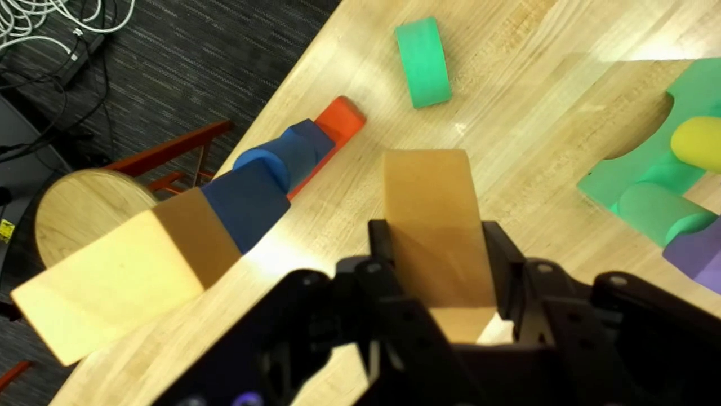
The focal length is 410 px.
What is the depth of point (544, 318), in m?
0.10
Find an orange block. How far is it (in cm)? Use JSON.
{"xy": [341, 119], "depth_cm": 39.4}
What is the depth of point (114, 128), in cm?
145.6
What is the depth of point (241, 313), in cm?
51.3
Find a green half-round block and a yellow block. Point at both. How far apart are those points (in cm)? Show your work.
Green half-round block: at (417, 34), depth ~ 37.2 cm
Yellow block: at (697, 136), depth ~ 31.1 cm
Gap across the image ~ 22.6 cm
Depth gap = 37.2 - 31.1 = 6.1 cm
Total distance = sqrt(gap across the image**2 + depth gap**2) = sqrt(22.6**2 + 6.1**2) = 23.4 cm
